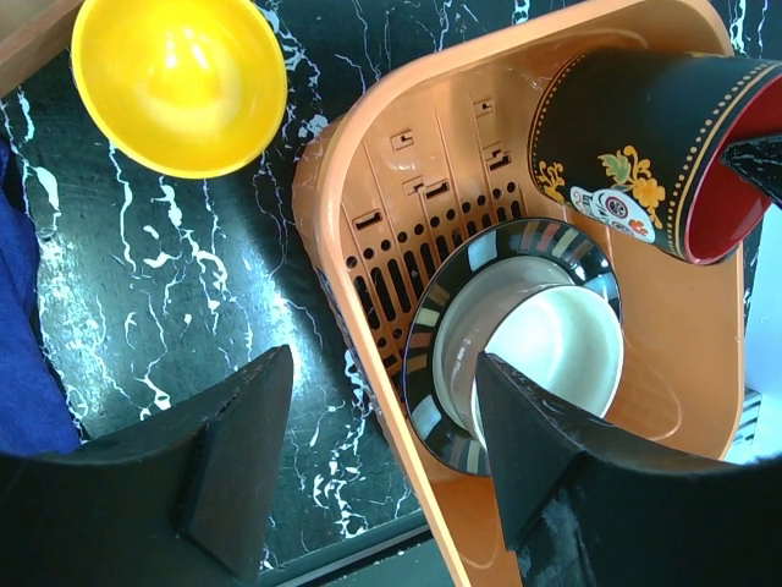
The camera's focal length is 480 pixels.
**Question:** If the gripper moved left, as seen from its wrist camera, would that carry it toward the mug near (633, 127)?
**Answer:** No

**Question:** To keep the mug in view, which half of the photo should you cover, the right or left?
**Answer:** Left

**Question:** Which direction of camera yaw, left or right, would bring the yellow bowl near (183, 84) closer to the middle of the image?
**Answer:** Left

